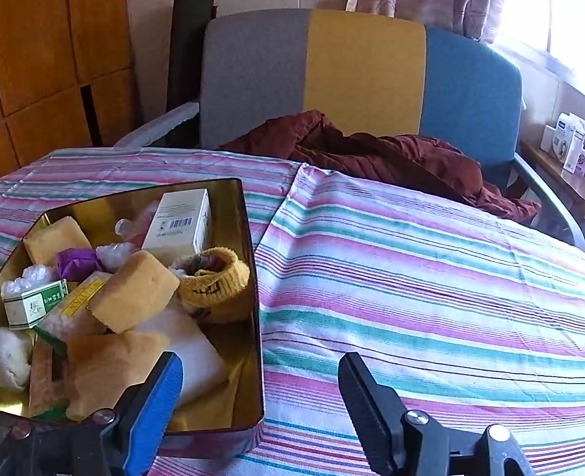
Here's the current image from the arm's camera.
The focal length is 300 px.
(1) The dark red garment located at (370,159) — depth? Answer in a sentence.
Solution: The z-distance from the camera to the dark red garment located at (370,159) is 56.0 cm.
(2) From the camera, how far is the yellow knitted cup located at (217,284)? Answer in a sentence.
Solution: The camera sees the yellow knitted cup located at (217,284) at a depth of 20.1 cm.
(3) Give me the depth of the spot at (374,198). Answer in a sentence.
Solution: In this image, the depth of the spot at (374,198) is roughly 42.9 cm.
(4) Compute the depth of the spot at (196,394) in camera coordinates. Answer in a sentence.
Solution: Along the camera's viewing axis, the spot at (196,394) is 16.8 cm out.
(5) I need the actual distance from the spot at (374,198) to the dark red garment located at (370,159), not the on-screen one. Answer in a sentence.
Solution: The distance from the spot at (374,198) to the dark red garment located at (370,159) is 16.5 cm.
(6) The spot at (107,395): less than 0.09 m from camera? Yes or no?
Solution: no
